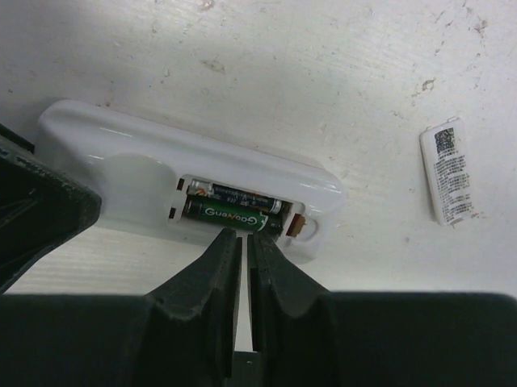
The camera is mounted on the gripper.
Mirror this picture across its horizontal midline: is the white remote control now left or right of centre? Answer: left
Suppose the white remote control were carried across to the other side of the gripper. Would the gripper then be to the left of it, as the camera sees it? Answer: yes
